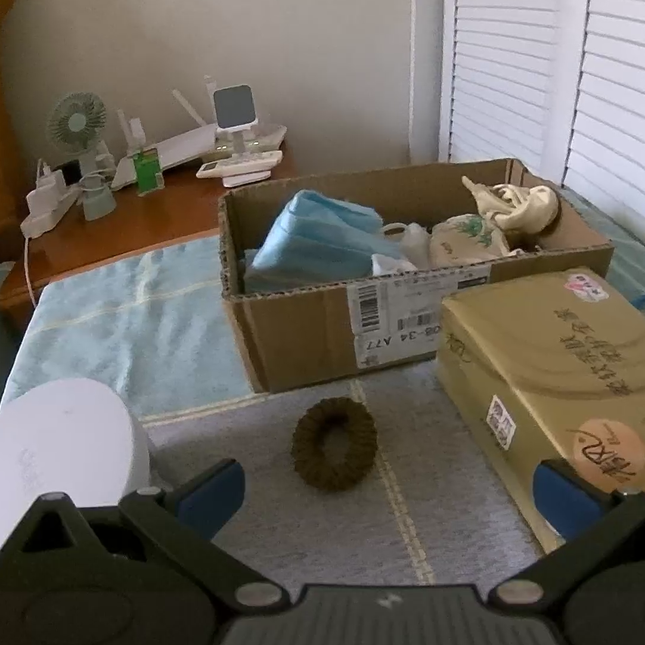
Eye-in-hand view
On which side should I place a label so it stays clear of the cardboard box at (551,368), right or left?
left
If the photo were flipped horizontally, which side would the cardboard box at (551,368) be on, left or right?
left
